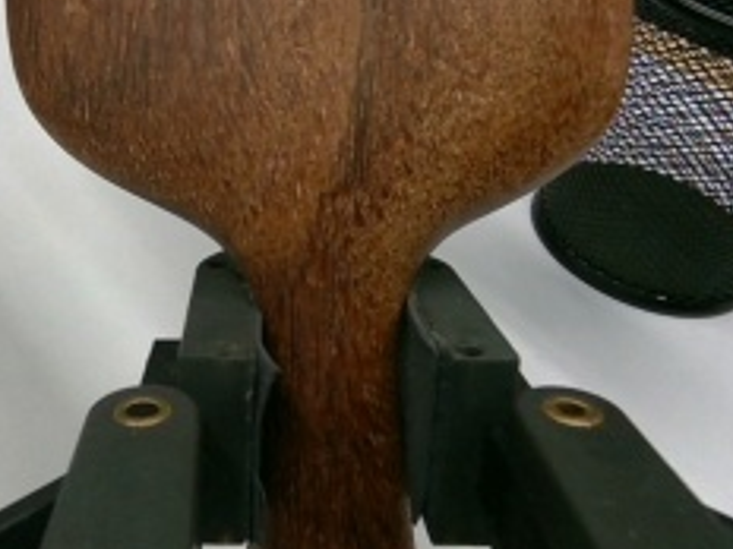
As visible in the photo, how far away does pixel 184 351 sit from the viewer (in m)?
0.072

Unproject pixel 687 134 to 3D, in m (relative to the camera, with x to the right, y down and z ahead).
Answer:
(0.091, -0.041, 0.212)

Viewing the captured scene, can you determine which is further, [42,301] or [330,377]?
[42,301]

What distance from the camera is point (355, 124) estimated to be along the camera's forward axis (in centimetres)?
8.4

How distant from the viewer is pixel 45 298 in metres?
0.204

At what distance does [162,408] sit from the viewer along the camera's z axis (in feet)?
0.220

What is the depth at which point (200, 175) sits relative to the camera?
84 millimetres

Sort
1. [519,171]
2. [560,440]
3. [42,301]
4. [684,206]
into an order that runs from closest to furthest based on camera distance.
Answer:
1. [560,440]
2. [519,171]
3. [42,301]
4. [684,206]

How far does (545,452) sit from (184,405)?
34 mm

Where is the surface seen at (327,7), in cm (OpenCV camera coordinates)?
(-0.5, -3.2, 8.3)

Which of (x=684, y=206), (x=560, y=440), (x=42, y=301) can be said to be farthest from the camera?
(x=684, y=206)

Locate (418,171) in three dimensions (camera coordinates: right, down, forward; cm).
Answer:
(0.6, -1.3, 8.6)

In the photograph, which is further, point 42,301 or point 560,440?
point 42,301

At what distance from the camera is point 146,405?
6.8cm

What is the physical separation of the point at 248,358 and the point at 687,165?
185 mm

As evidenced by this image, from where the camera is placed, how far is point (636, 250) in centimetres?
24.3

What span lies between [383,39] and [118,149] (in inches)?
1.39

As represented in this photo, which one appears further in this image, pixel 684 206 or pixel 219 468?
pixel 684 206

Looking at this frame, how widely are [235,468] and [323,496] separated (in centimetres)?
1.4

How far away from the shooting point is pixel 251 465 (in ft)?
0.238

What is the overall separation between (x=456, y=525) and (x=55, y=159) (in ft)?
0.755

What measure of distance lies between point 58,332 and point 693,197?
0.645 feet

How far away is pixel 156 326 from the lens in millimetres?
205
